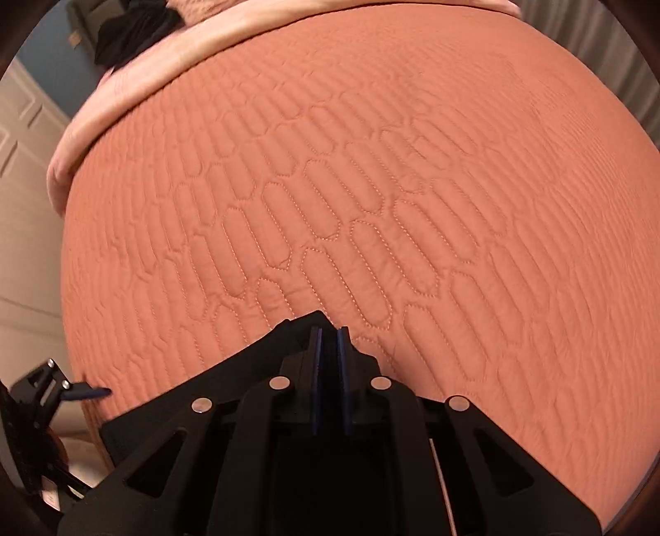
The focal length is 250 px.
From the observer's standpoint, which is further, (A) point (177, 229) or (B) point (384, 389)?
(A) point (177, 229)

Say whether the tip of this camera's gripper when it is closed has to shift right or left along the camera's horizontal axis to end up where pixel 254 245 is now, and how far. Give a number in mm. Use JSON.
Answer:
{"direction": "left", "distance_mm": 52}

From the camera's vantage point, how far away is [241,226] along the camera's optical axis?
0.172 m

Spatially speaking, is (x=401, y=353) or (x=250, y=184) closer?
(x=401, y=353)

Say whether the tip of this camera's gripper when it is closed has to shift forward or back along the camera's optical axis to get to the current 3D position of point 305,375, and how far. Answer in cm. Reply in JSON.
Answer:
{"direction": "back", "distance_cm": 4.6}

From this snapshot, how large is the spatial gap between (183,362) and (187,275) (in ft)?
0.207

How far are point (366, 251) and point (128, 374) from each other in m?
0.215

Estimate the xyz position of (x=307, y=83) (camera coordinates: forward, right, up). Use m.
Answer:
(0.219, -0.024, 0.203)

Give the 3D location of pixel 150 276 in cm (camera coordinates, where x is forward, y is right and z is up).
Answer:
(17.2, -14.7, -0.4)

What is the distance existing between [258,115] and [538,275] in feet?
0.918

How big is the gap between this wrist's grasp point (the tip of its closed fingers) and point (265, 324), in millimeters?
45

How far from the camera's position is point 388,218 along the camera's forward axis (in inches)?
6.32

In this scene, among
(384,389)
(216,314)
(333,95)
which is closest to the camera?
(384,389)

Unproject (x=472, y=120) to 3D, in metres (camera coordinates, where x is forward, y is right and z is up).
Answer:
(0.182, 0.137, 0.144)

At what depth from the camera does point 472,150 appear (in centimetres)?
17.1

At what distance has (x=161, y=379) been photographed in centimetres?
14.5

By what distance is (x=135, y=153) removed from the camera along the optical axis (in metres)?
0.234

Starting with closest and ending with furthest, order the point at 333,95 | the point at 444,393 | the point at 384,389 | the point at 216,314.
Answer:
1. the point at 384,389
2. the point at 444,393
3. the point at 216,314
4. the point at 333,95

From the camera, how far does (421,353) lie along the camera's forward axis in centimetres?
13.4

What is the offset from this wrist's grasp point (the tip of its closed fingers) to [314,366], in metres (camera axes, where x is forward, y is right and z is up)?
(-0.041, -0.007, 0.002)

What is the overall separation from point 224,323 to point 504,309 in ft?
0.597

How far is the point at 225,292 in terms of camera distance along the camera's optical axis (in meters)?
0.158

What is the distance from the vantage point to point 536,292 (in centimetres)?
13.4

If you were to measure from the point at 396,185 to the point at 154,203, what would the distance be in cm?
21.7

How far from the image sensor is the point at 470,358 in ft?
0.424

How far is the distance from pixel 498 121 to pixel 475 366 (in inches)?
9.11

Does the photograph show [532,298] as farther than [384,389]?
Yes
